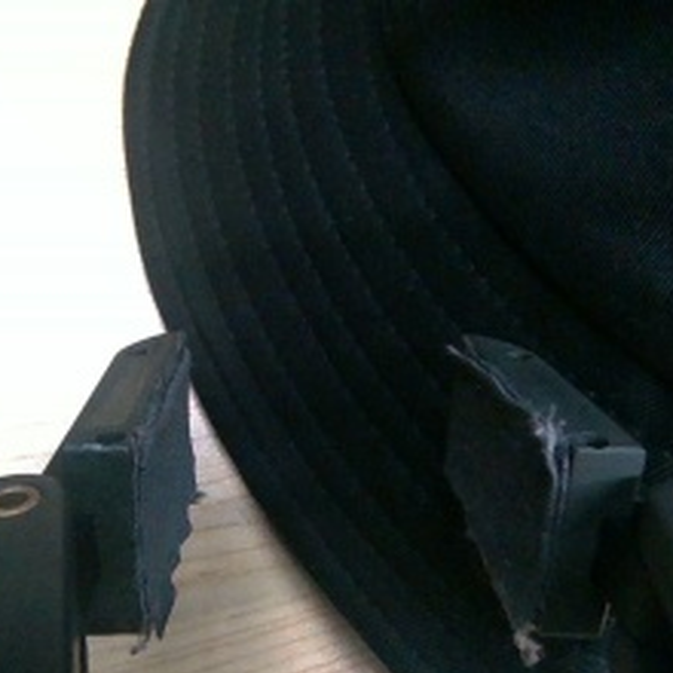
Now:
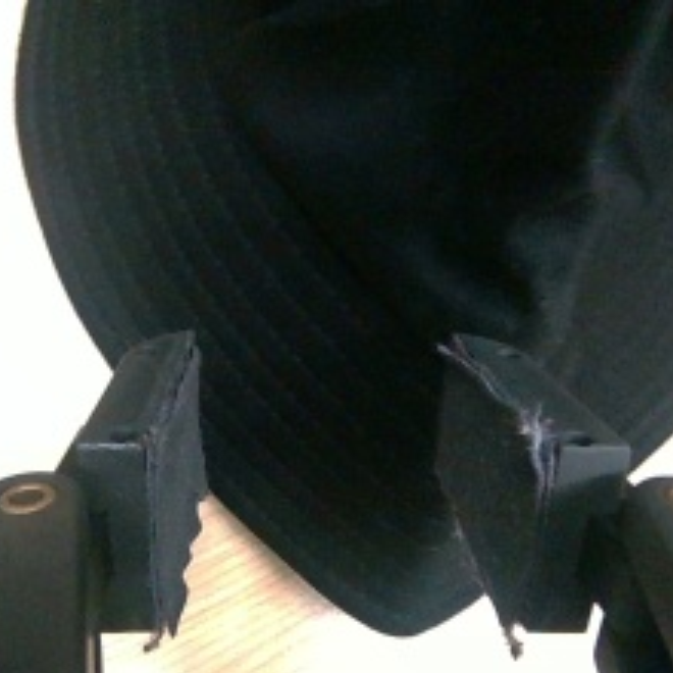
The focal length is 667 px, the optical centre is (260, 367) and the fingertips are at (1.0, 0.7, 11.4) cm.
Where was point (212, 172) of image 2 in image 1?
[357, 152]
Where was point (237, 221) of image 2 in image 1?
[379, 209]
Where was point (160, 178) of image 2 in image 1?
[289, 153]
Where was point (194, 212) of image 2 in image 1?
[325, 194]
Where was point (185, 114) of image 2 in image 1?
[331, 87]
